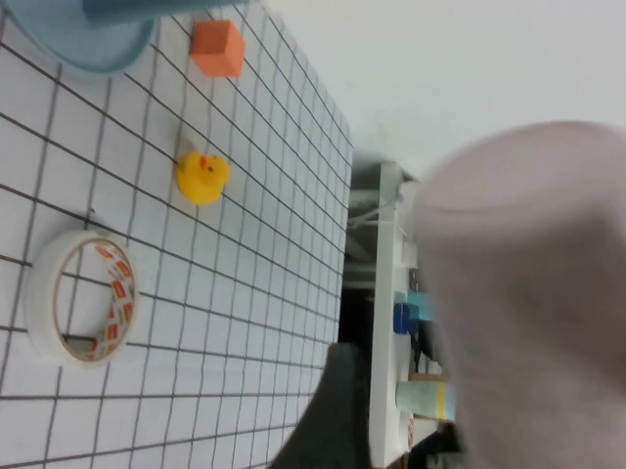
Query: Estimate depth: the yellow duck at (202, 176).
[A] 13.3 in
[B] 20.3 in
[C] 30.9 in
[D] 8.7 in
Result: B
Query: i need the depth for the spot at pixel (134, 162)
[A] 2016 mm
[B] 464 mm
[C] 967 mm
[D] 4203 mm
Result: B
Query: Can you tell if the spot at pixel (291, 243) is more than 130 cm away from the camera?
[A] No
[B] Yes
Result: A
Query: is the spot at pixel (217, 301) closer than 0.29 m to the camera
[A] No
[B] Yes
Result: A
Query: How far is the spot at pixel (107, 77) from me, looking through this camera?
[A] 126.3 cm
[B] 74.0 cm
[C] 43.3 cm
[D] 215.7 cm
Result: C
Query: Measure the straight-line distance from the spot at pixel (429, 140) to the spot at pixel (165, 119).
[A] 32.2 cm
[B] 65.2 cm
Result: B
